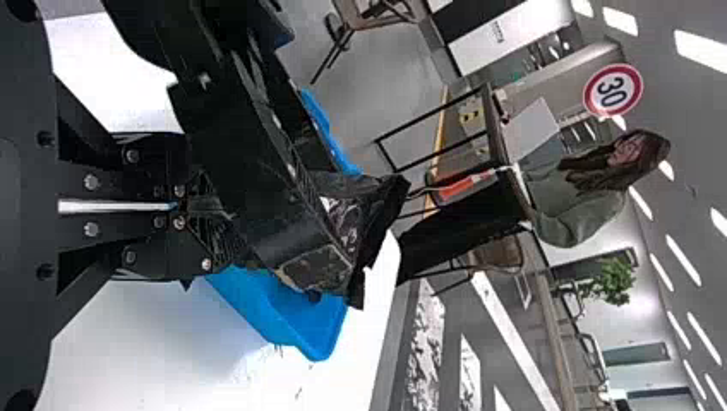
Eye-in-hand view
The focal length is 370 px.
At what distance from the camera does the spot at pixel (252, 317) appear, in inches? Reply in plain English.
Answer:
Seen from the camera, the spot at pixel (252, 317) lies at a depth of 15.8 in.
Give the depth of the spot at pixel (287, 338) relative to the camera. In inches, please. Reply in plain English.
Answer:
Along the camera's viewing axis, the spot at pixel (287, 338) is 15.3 in out.
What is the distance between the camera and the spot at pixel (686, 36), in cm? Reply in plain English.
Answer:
The estimated depth of the spot at pixel (686, 36) from the camera is 373.1 cm.
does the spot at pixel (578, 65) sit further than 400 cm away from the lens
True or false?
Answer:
true
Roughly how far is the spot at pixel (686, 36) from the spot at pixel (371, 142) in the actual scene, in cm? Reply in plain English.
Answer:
The straight-line distance between the spot at pixel (686, 36) and the spot at pixel (371, 142) is 340.5 cm.
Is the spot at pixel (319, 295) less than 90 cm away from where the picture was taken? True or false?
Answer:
true
